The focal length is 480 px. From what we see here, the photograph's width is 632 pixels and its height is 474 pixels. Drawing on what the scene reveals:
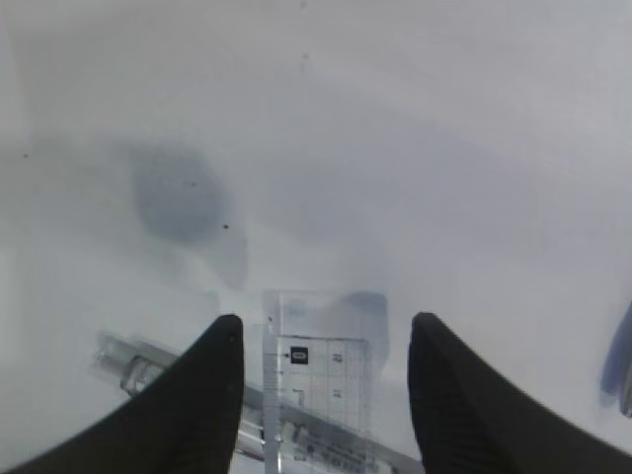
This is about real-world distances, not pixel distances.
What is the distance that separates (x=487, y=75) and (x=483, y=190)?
0.03 m

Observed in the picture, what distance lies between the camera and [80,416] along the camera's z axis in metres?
0.16

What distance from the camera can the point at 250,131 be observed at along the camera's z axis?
0.14 metres

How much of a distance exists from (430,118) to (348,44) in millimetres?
30

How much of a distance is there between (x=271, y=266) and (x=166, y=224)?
0.111 feet

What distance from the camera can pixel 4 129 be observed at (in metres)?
0.15

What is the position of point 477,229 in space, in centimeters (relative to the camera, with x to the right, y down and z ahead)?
(4.5, 0.2, 13.5)

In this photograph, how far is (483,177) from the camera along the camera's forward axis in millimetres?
132

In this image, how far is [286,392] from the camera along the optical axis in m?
0.14

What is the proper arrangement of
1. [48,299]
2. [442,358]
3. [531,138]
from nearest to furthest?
1. [442,358]
2. [531,138]
3. [48,299]

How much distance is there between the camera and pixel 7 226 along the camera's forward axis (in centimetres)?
15.2

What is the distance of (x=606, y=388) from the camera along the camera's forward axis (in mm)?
137

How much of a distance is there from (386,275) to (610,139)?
0.07 meters

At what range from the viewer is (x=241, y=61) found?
13.5cm

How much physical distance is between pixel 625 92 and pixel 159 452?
0.13m

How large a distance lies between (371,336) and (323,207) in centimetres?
4.1

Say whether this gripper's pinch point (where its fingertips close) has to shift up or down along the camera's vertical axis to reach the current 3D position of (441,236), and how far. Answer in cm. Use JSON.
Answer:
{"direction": "up", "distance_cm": 2.8}

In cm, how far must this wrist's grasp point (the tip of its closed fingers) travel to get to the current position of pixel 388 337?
2.9

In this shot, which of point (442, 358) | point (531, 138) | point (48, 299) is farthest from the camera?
point (48, 299)

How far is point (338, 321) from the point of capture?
143mm

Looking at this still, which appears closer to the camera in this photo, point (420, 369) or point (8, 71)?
point (420, 369)

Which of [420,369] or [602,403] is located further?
[602,403]

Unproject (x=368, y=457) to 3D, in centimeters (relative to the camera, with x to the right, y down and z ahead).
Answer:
(1.5, 6.9, 14.3)

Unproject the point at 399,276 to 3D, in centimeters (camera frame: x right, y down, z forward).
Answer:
(2.4, 1.6, 13.9)

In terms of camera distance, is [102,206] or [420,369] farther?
[102,206]

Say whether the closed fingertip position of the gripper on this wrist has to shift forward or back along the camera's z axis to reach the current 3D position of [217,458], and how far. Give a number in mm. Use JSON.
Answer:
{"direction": "back", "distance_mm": 25}

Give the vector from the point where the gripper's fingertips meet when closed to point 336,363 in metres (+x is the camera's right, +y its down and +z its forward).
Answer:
(0.003, 0.008, 0.014)
